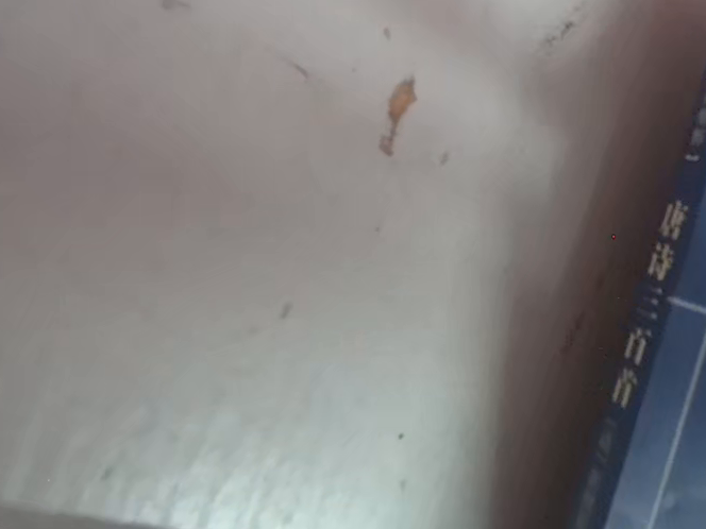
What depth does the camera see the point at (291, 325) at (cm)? Roughly 10.5 centimeters
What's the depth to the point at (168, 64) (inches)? Roughly 3.6 inches
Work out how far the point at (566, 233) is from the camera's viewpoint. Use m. Roughly 0.127 meters
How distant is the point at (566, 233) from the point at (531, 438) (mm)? Roughly 37 millimeters
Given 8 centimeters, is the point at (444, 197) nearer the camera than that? No
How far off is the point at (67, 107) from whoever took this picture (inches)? Roughly 3.4 inches
